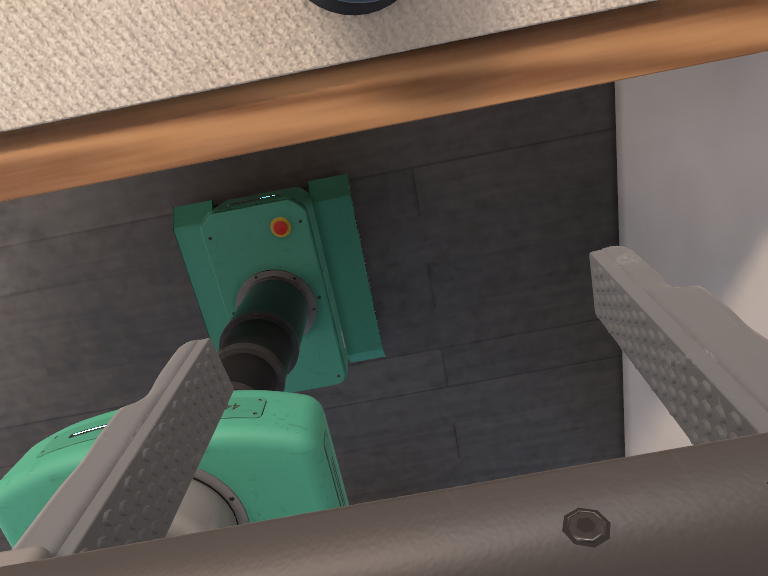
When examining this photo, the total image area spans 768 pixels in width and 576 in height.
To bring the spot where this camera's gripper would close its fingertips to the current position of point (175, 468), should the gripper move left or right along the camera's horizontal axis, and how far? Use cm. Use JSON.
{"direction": "left", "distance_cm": 5.4}

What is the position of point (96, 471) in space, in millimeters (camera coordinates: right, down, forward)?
(-59, 38, 107)

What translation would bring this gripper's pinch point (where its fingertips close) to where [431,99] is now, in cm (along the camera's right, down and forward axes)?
(5.4, -24.3, 48.6)

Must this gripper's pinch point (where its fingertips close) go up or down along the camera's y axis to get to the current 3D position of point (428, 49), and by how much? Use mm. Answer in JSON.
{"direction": "up", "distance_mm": 296}

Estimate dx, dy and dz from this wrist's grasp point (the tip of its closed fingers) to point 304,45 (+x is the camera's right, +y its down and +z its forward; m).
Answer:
(-0.096, -0.291, 0.446)

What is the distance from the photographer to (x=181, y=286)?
1507mm

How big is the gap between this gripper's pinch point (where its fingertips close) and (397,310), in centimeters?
140.6

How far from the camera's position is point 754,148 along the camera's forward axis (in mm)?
901

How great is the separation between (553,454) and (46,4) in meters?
1.755

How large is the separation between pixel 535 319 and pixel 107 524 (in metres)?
1.573

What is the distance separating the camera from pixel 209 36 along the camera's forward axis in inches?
23.31

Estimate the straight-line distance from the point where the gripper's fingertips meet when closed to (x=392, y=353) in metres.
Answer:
1.466

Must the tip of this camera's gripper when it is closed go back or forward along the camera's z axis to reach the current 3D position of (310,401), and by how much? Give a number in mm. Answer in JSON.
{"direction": "forward", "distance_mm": 472}

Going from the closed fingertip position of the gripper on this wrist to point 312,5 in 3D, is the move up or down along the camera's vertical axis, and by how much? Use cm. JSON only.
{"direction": "up", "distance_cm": 33.0}

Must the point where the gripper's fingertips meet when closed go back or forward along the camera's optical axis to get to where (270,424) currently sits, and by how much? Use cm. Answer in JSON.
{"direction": "forward", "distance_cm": 41.4}

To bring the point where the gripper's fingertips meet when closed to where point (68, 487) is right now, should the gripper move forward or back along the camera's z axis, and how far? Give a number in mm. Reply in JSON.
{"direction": "back", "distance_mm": 48}

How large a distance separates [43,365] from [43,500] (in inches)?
47.64

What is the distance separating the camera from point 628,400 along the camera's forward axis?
165.3 centimetres

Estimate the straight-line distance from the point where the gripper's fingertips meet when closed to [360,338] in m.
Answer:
1.296

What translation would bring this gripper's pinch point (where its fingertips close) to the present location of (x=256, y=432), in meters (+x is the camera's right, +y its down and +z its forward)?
(-0.141, 0.144, 0.403)
